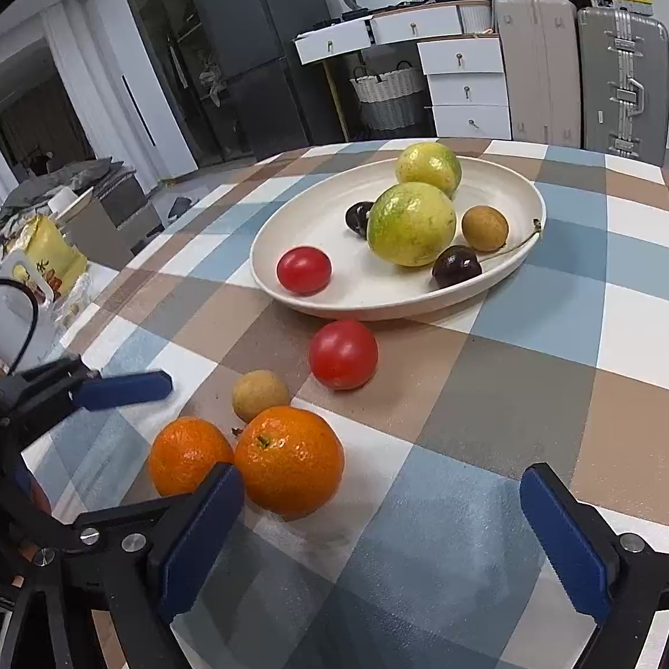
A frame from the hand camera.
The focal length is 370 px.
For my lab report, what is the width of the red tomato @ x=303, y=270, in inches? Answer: 1.3 inches
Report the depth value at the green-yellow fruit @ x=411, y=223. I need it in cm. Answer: 17.5 centimetres
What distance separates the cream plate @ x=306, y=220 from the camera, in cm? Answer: 27.1 centimetres
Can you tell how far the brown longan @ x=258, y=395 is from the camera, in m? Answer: 0.152 metres
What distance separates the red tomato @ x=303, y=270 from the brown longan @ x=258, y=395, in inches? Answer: 3.3 inches
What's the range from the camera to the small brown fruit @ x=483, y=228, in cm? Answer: 19.0 centimetres
